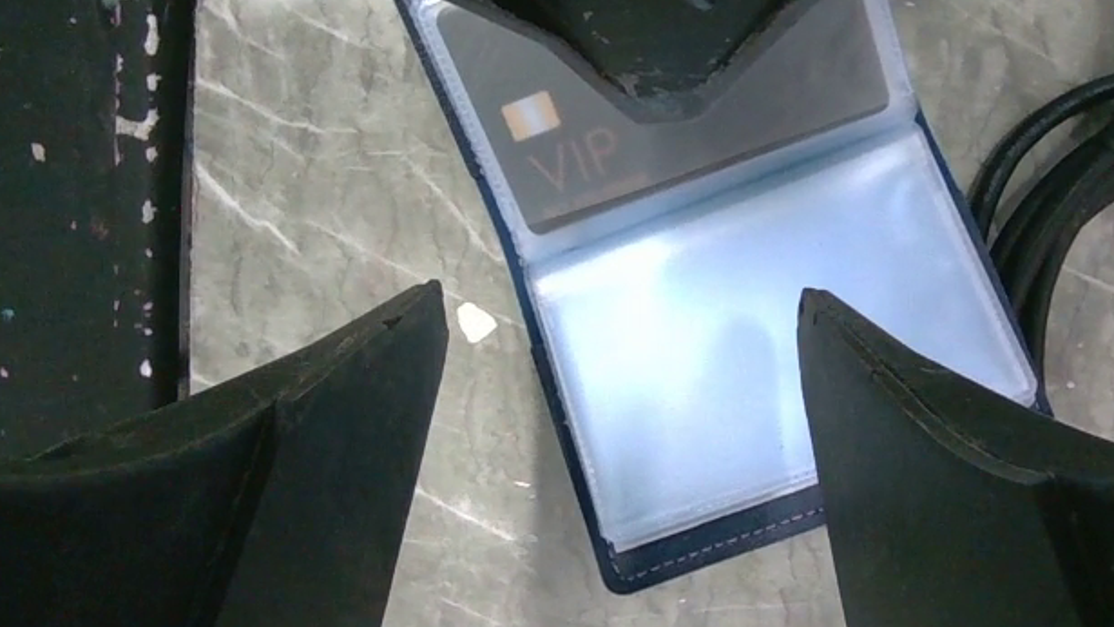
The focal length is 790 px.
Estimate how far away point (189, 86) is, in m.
0.19
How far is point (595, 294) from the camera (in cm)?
17.8
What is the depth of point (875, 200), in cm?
17.4
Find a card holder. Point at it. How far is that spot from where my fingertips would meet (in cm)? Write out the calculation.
Where the fingertips would meet: at (616, 307), depth ≈ 14.9 cm
Card holder: at (672, 221), depth ≈ 17.8 cm
Forward = object depth - fingertip depth = 17.8 - 14.9 = 2.9 cm
Right of the fingertips ≈ 1.2 cm
Down from the fingertips ≈ -1.6 cm
Total distance = √(forward² + right² + down²) = √(2.9² + 1.2² + (-1.6)²) = 3.5 cm
